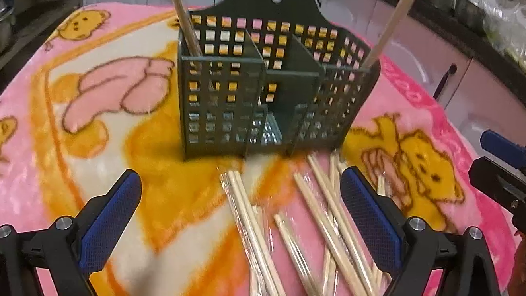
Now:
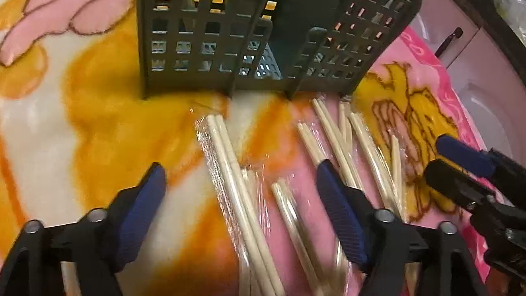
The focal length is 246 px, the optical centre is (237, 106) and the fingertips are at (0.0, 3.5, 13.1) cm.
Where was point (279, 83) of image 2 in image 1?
[281, 146]
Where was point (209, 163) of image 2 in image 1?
[230, 202]
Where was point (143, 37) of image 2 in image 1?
[183, 123]
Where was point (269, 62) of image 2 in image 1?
[273, 130]
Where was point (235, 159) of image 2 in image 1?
[248, 199]
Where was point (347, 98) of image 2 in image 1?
[336, 151]
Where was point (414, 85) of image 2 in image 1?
[405, 130]
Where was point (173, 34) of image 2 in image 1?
[203, 119]
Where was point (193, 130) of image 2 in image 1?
[219, 181]
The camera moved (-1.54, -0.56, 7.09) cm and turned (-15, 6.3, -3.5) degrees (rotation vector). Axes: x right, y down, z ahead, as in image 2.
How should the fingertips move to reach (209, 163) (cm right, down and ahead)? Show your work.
Same point in image 1: (230, 202)
Lens distortion: too large to triangulate
Estimated depth ≈ 14.0 cm
Right of the camera = (x - centre x) * depth / focal length = (209 - 237) * 14.0 / 246 = -1.6 cm
Down from the camera = (y - centre y) * depth / focal length = (163 - 106) * 14.0 / 246 = 3.2 cm
Offset = (right, down, depth) - fingertips = (-1.6, 3.2, 14.0) - (0.0, 3.5, 13.1) = (-1.6, -0.3, 0.9) cm
Would the fingertips close on that exact spot? maybe
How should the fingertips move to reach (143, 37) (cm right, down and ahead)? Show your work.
Same point in image 1: (183, 123)
Lens distortion: too large to triangulate
Estimated depth ≈ 12.0 cm
Right of the camera ≈ -5.0 cm
Down from the camera ≈ -3.6 cm
Offset = (right, down, depth) - fingertips = (-5.0, -3.6, 12.0) - (0.0, 3.5, 13.1) = (-5.0, -7.1, -1.1) cm
Would the fingertips close on that exact spot? no
